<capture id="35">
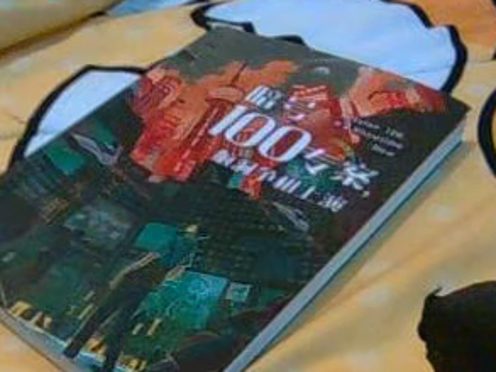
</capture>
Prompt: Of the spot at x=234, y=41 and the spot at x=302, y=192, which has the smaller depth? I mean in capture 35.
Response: The spot at x=302, y=192

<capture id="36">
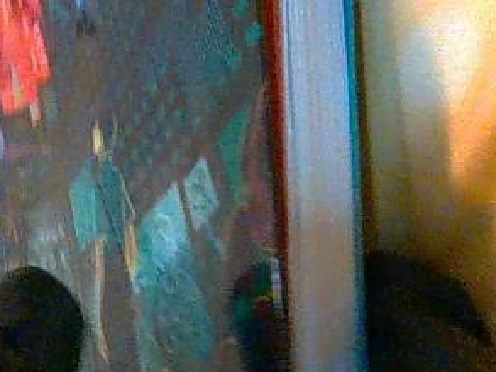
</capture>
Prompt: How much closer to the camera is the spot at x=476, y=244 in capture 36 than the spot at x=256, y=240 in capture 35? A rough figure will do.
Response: 169 millimetres

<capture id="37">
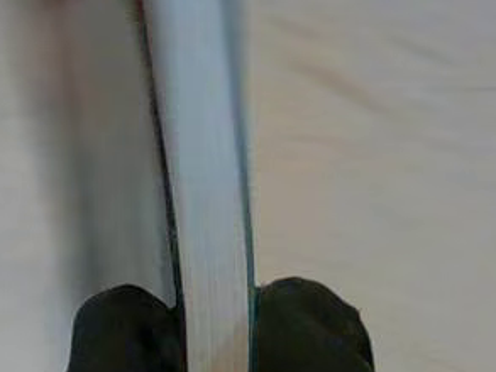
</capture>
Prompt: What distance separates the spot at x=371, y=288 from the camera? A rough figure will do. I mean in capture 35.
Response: About 249 millimetres

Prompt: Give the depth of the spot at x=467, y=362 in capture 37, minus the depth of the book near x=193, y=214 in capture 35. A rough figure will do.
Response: 85 millimetres

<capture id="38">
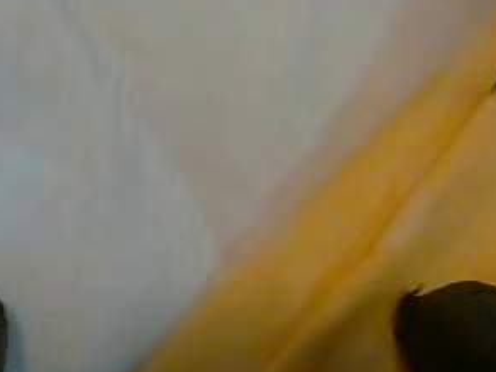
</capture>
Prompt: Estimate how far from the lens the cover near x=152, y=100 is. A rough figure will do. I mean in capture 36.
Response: About 109 millimetres

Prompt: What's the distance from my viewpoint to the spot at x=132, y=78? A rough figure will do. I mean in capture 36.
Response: About 114 millimetres

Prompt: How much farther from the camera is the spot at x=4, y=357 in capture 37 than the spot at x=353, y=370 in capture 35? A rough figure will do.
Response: 98 millimetres

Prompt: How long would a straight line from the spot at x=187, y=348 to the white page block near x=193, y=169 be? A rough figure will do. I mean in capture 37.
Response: About 19 millimetres

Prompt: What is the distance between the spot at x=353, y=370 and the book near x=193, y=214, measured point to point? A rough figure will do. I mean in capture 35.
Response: About 87 millimetres

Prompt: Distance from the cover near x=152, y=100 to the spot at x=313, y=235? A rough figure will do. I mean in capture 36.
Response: About 41 millimetres

